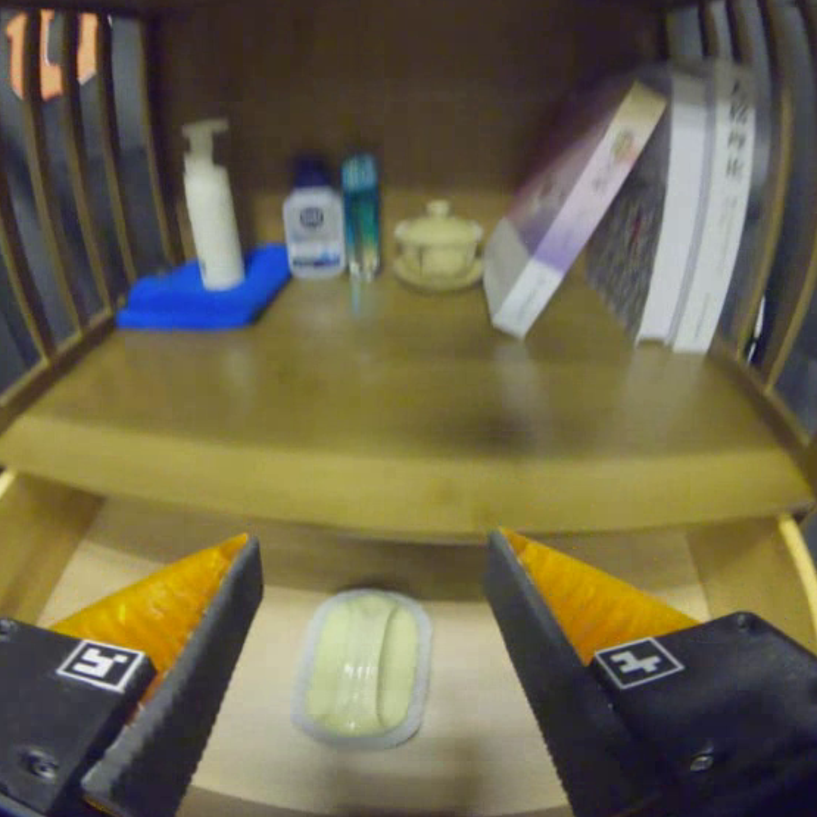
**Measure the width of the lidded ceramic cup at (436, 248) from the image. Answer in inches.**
around 3.1 in

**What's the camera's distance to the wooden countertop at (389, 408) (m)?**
around 0.300 m

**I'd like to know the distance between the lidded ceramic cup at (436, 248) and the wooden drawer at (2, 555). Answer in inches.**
around 17.7 in

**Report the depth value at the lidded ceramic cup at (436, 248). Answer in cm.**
around 41.2 cm

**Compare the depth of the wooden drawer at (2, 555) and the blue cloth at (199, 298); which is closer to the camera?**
the wooden drawer

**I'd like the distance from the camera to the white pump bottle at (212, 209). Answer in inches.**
around 16.5 in

